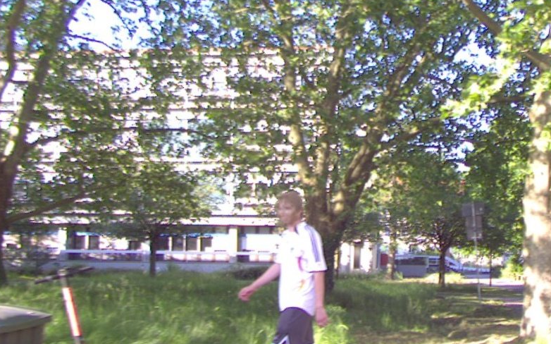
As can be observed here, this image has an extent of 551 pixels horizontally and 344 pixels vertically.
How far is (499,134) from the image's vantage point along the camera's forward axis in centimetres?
2262

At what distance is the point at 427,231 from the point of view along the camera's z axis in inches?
1309

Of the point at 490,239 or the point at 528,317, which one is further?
the point at 490,239

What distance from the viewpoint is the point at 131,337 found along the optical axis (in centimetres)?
972

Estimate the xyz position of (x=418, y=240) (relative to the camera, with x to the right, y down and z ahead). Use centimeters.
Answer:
(727, 334, 3491)

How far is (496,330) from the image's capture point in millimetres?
12752

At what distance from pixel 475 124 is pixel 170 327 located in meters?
14.7

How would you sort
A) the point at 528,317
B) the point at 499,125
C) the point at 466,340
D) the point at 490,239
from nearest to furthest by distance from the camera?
the point at 528,317 < the point at 466,340 < the point at 499,125 < the point at 490,239

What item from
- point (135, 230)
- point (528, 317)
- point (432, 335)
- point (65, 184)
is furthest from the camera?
point (135, 230)

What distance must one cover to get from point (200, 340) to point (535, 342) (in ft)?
15.3

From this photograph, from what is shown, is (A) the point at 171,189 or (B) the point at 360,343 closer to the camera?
(B) the point at 360,343

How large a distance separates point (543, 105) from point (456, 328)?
534 cm

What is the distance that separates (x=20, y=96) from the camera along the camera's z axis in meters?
22.6

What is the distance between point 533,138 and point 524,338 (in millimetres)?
2895

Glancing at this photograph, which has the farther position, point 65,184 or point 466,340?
point 65,184

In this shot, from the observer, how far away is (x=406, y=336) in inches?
458

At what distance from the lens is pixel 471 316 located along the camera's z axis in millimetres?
16327

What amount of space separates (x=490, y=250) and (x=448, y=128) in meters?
13.7

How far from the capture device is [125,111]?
25702mm

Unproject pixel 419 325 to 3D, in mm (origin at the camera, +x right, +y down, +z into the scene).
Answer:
(2922, 2965, 13717)

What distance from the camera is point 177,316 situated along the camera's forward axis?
10.3 metres

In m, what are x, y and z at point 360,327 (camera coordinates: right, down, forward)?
(1.63, 2.86, 13.11)

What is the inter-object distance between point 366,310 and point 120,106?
1301 centimetres
